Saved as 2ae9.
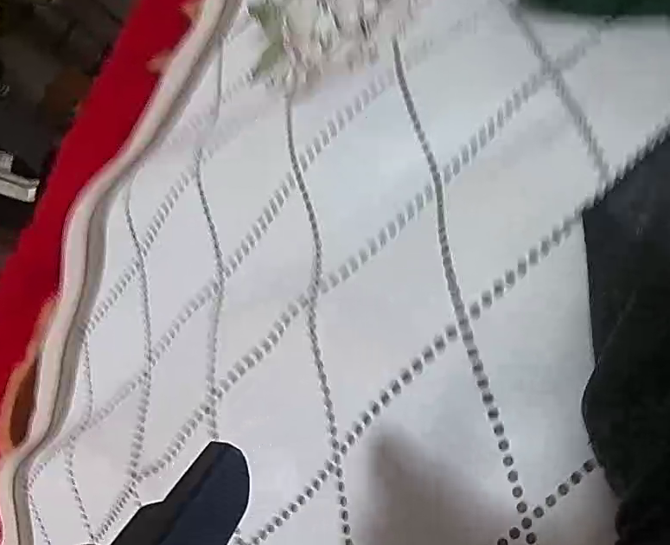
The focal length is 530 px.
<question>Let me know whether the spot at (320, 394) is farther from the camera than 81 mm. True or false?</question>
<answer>true</answer>
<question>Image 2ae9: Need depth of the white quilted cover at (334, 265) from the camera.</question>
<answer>217 mm</answer>
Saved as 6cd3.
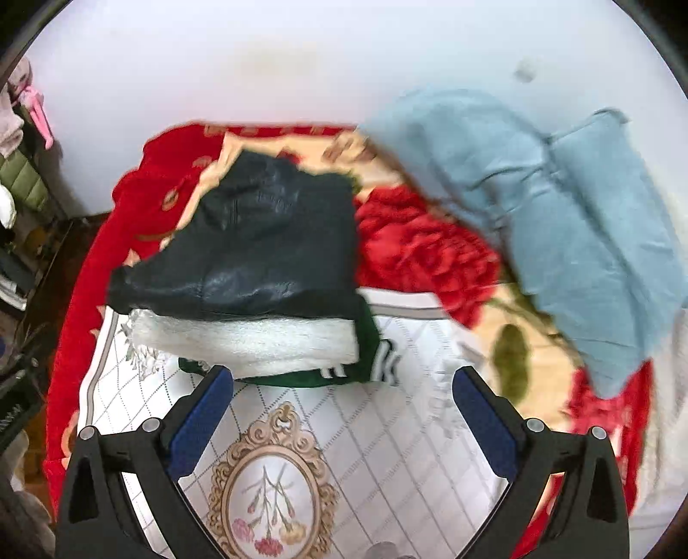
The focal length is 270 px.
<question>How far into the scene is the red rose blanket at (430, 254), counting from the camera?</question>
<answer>526 mm</answer>
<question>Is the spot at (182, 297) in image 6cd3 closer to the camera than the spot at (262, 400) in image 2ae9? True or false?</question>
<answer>false</answer>
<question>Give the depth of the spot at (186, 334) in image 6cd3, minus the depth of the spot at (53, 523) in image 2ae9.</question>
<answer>42 mm</answer>
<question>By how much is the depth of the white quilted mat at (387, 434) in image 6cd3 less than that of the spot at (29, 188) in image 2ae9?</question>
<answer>643 mm</answer>
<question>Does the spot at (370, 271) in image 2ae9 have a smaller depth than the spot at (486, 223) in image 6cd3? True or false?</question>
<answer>true</answer>
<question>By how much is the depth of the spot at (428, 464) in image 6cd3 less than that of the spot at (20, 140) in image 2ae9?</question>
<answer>626 mm</answer>
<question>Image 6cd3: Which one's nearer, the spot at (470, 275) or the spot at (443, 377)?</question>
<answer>the spot at (443, 377)</answer>
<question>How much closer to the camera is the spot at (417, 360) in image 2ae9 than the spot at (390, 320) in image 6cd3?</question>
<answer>291 mm</answer>
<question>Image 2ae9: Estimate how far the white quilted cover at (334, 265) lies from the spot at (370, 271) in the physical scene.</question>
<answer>19 mm</answer>
